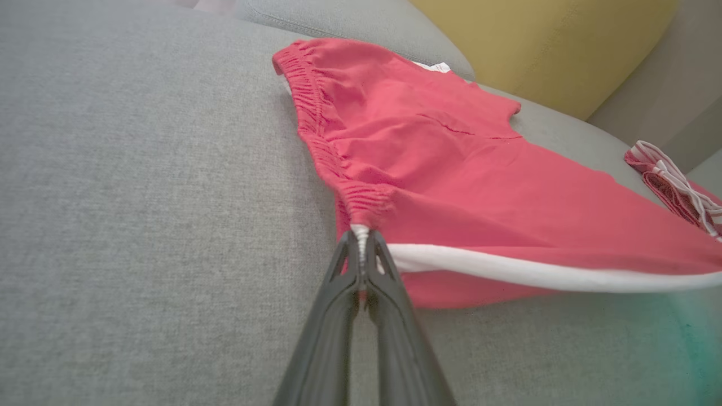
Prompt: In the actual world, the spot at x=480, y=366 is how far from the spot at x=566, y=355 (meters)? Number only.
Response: 0.067

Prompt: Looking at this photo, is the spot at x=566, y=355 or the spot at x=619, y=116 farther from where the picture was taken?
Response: spot at x=619, y=116

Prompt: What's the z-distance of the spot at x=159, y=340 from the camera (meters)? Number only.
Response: 0.105

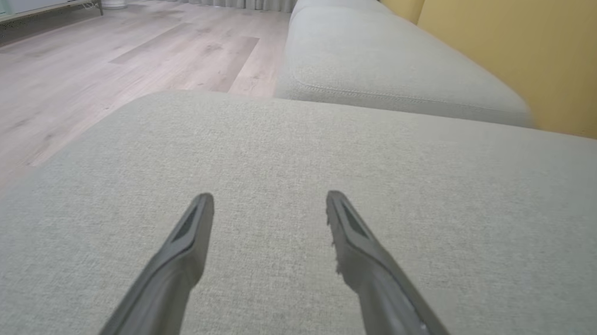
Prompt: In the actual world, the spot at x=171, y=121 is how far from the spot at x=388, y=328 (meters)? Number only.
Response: 0.341

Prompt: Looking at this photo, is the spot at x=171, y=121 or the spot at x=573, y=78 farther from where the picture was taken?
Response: spot at x=573, y=78

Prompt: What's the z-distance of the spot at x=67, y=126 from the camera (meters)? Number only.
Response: 0.940

